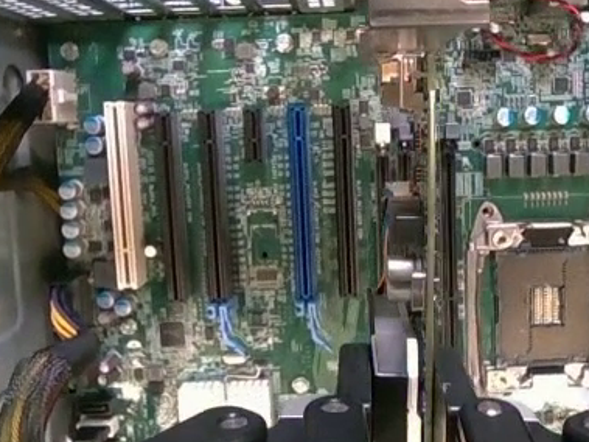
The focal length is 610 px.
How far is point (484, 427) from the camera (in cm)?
10.3
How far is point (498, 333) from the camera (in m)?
0.296
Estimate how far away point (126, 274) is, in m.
0.281
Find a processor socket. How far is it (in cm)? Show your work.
Pixel: (546, 298)
Edges: (543, 221), (547, 371)
Apparent span = √((547 - 543)² + (371 - 221)²) = 150 px
True span ≈ 7.4 cm
Depth = focal length · true span / apparent span = 610 · 7.4 / 150 = 30.1 cm
